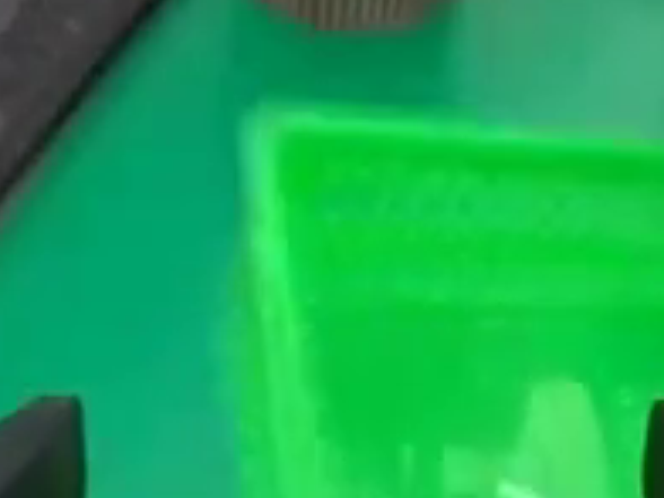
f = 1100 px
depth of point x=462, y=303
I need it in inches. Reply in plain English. Seen from the camera, point x=462, y=303 lies at a depth of 8.6in.
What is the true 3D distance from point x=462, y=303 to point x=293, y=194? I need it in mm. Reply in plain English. The segment joining point x=462, y=303 and point x=293, y=194 has a length of 53mm.
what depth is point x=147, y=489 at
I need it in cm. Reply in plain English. The distance from the camera to point x=147, y=489 is 44.1cm.
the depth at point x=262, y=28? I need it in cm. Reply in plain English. Along the camera's viewing axis, point x=262, y=28 is 61.0cm out.
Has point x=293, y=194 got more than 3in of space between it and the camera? yes
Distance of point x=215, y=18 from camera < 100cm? yes
